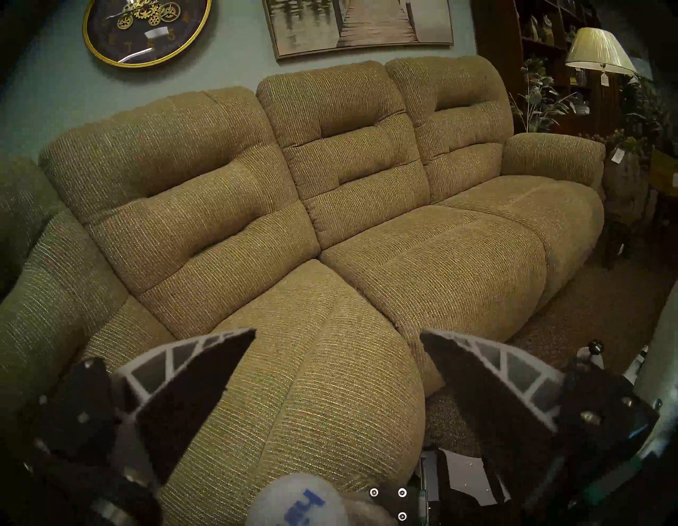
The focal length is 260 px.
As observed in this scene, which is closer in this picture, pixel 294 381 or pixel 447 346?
pixel 447 346

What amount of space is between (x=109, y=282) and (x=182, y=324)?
0.705 feet

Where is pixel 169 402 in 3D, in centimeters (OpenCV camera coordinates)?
(-4.7, 3.9, 6.4)

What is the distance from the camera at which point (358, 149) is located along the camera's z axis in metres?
1.01

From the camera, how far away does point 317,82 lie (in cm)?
90.1

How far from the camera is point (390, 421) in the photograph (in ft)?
1.46

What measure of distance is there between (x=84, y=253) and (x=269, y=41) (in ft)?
3.90

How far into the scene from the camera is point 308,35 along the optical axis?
3.607 ft

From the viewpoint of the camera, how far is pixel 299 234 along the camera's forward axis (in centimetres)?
92.3

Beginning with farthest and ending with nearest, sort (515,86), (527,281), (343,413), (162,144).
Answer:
(515,86), (527,281), (162,144), (343,413)

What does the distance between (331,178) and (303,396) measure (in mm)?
774

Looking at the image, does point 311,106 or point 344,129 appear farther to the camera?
point 344,129

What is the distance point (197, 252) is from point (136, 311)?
23.6cm

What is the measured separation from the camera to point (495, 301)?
0.69 meters

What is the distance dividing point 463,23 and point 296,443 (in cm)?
239.7

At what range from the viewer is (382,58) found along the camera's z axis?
1.33 m

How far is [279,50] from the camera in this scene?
1.08 m

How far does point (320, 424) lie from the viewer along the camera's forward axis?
1.358ft

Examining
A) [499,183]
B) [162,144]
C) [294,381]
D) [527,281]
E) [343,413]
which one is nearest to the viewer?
[343,413]

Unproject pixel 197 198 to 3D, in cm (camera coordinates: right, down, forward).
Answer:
(-40.2, -18.1, 71.2)

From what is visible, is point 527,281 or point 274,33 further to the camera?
point 274,33

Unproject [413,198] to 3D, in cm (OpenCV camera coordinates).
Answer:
(33.6, -27.9, 111.5)

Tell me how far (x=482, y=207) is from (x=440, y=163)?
31.4 cm
